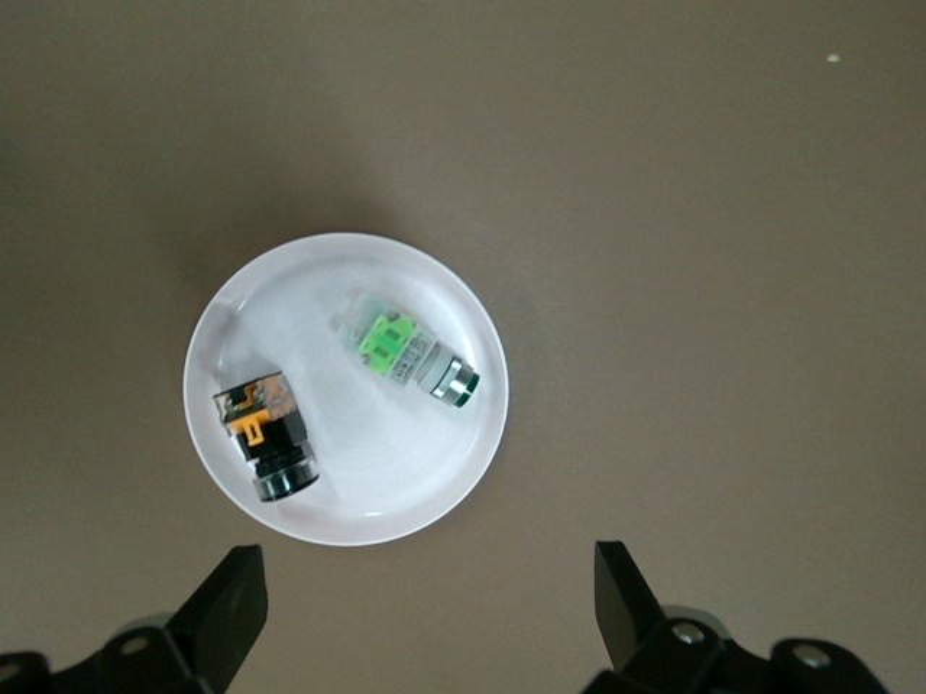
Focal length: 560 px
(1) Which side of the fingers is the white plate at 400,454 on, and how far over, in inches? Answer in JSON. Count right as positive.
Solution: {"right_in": -1.1}
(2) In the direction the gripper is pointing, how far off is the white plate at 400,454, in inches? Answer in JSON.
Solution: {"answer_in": 7.1}
